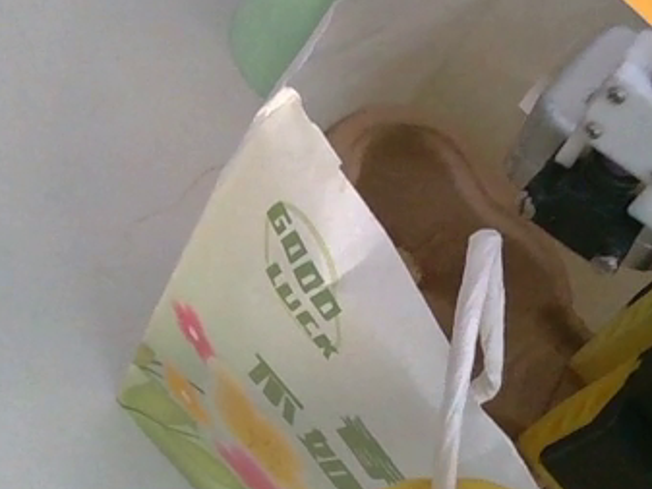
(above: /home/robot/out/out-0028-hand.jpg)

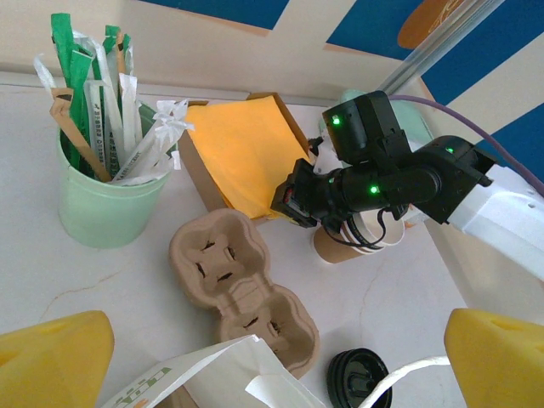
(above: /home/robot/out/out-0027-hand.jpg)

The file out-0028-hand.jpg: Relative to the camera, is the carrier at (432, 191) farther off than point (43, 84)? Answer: nope
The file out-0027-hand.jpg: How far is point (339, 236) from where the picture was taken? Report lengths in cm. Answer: 48.5
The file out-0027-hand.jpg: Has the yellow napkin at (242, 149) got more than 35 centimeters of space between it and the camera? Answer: yep
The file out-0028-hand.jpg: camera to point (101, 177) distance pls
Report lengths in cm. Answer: 42.1
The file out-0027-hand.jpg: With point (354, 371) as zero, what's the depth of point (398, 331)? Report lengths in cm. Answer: 11.0
